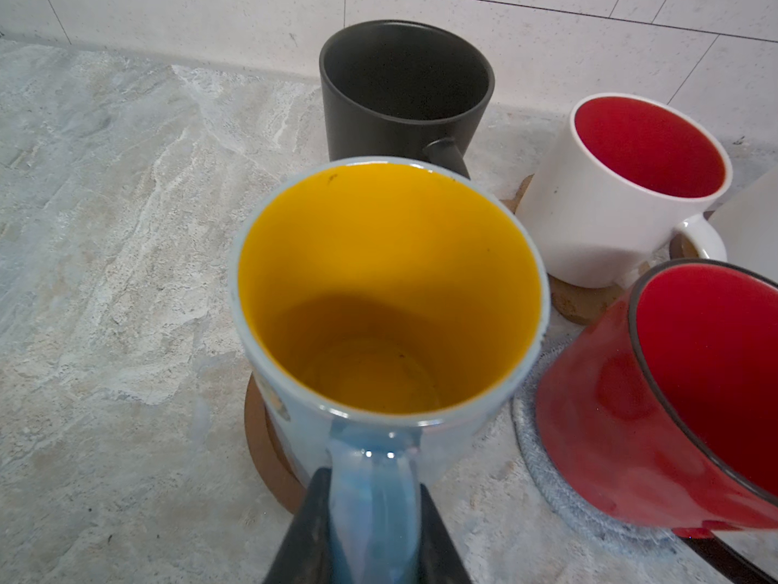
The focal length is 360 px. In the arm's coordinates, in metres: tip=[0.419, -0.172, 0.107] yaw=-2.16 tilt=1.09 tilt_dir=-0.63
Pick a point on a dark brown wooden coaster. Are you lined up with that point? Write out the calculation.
Dark brown wooden coaster: pixel (261, 451)
Where the gripper would land, going straight down: (355, 490)
Error right in the image ≈ -0.040 m
Error up in the image ≈ 0.027 m
Image right, in the arm's axes = (cos(yaw), sin(yaw)) = (cos(-2.16), sin(-2.16)) = (-0.556, -0.831)
Image up, in the arm's axes = (-sin(yaw), cos(yaw)) = (0.831, -0.556)
Move = error right × image right + error up × image up = -0.040 × (-0.556, -0.831) + 0.027 × (0.831, -0.556) = (0.045, 0.018) m
Target = tip + move = (0.419, -0.172) + (0.045, 0.018) = (0.464, -0.154) m
Length of the move = √(0.045² + 0.018²) = 0.048 m
Lined up (within 0.02 m)? 0.048 ≥ 0.02, so no
